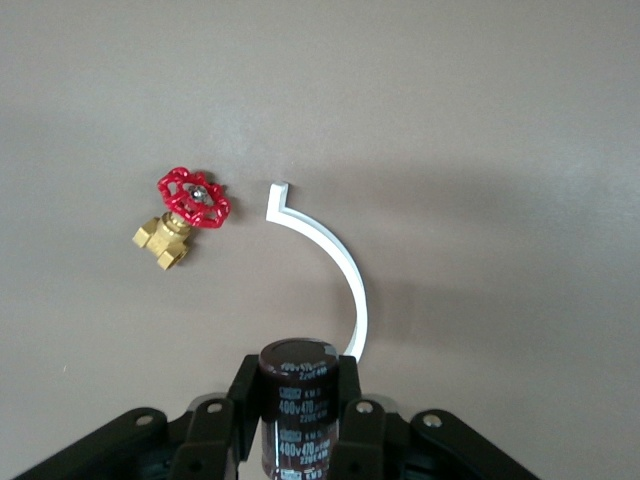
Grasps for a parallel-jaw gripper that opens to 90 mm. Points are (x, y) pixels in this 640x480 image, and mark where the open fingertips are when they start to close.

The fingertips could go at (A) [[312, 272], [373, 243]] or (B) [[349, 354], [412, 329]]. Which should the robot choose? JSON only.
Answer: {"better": "A", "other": "slips"}

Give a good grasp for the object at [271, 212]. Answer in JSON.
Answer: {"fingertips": [[323, 268], [363, 249]]}

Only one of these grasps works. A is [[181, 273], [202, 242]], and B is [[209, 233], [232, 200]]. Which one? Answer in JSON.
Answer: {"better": "B", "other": "misses"}

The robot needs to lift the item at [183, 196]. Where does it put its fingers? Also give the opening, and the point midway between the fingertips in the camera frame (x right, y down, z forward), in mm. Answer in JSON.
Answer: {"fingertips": [[176, 222], [221, 170]], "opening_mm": 51, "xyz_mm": [-89, -34, 276]}

